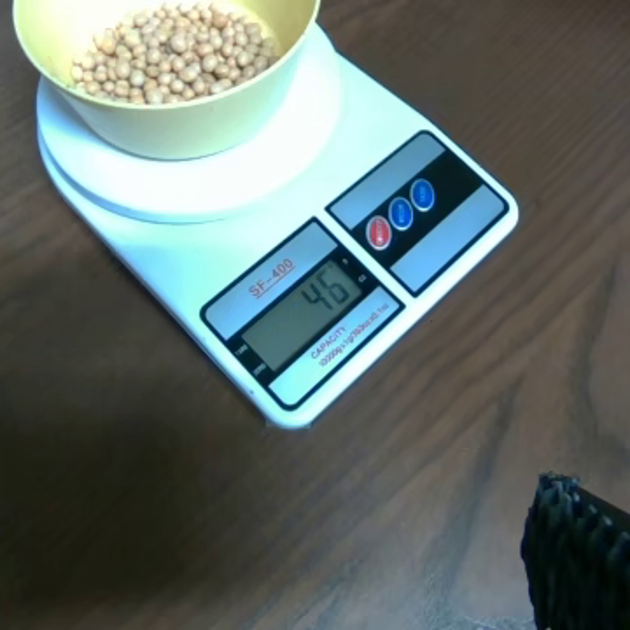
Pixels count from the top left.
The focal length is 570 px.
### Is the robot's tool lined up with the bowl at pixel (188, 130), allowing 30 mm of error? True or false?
False

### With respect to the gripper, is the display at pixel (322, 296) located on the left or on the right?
right

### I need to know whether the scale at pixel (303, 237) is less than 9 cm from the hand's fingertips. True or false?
False

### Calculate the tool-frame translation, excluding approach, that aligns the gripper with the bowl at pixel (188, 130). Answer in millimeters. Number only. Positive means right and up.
(-26, 41)

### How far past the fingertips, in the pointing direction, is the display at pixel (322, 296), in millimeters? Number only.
144

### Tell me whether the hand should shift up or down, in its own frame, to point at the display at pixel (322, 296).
down

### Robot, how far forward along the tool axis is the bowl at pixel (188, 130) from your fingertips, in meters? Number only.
0.151

